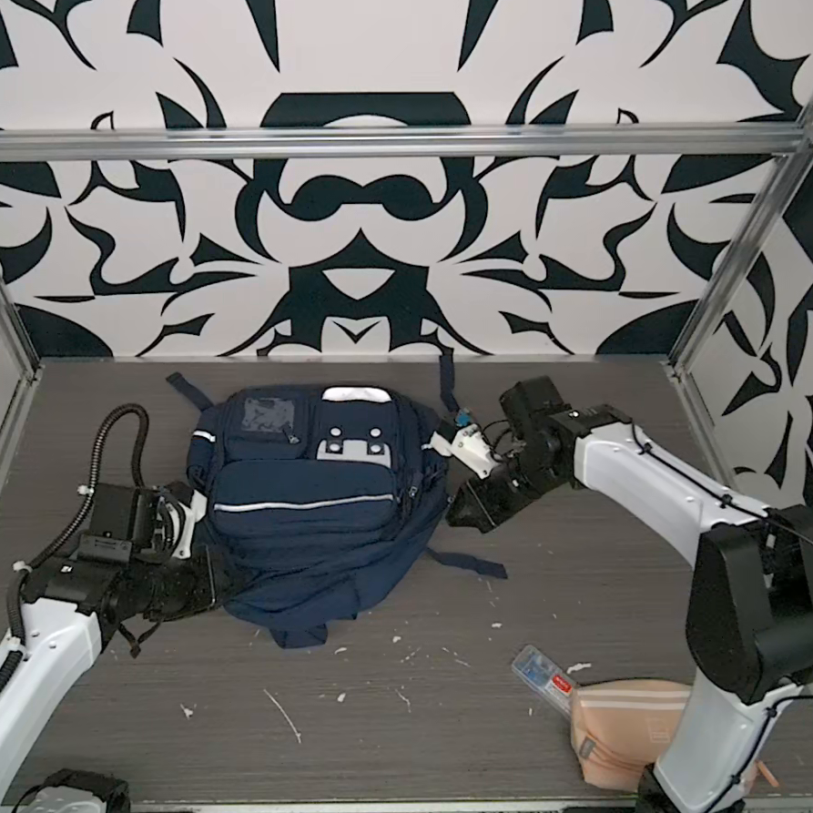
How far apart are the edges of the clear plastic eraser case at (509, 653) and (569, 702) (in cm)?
8.9
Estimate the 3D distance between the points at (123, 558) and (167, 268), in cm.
64.0
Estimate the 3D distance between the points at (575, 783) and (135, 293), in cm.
98.7
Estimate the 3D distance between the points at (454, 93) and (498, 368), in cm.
49.1
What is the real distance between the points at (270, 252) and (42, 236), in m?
0.361
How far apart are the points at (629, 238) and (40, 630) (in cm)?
102.1
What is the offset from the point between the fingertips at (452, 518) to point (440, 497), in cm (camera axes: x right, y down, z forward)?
-2.0, -3.0, -2.1
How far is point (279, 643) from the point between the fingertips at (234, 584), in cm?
9.0
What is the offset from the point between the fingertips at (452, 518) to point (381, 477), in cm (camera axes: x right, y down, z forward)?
-9.3, -5.3, 3.1
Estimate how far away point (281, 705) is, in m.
0.861
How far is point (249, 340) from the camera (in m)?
1.258
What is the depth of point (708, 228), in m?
1.084
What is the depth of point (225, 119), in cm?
95.2
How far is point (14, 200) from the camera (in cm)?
104.4
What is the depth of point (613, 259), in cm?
114.0
